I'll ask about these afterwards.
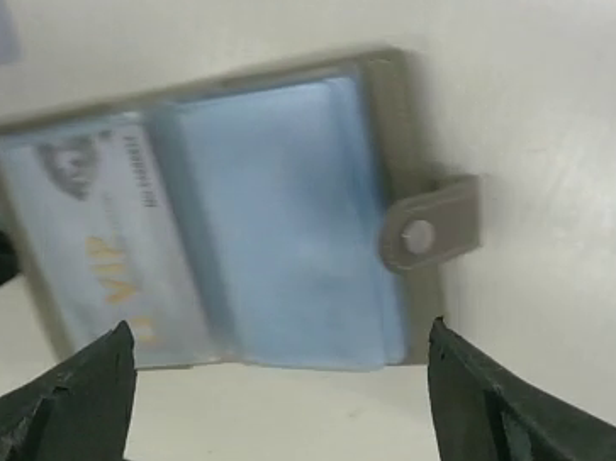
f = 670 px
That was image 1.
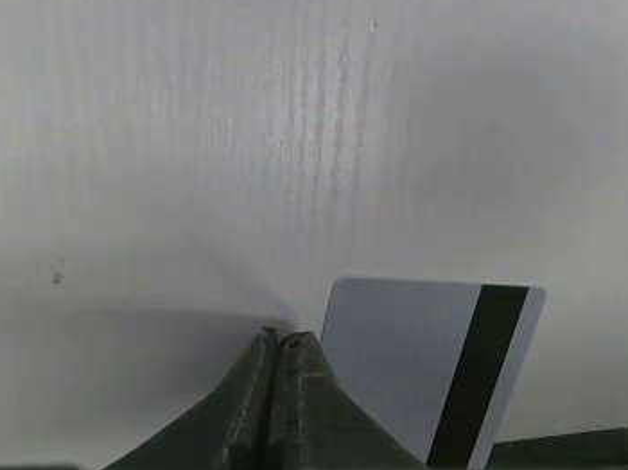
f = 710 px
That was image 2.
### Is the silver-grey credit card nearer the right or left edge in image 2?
right

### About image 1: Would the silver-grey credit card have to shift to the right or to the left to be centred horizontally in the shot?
right

